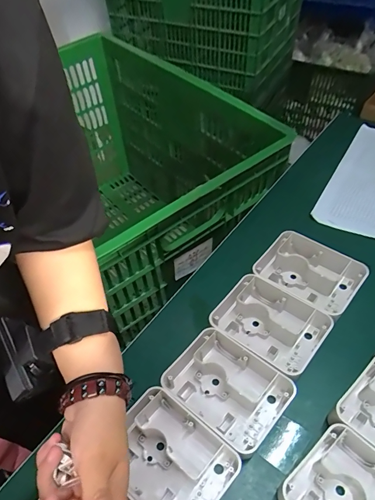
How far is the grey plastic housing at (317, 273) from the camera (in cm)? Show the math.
Endpoints: (268, 248), (354, 296)
Actual size: about 13.6 cm
Size in the image = sqrt((354 - 268)^2 + (296 - 248)^2) = 98 px
Focal length: about 350 px
Distance from the camera = focal length * actual size / size in the image = 350 * 13.6 / 98 = 48.6 cm
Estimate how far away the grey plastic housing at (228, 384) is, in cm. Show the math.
Endpoints: (186, 349), (274, 424)
Actual size: about 13.5 cm
Size in the image = sqrt((274 - 186)^2 + (424 - 349)^2) = 116 px
Distance from the camera = focal length * actual size / size in the image = 350 * 13.5 / 116 = 40.7 cm
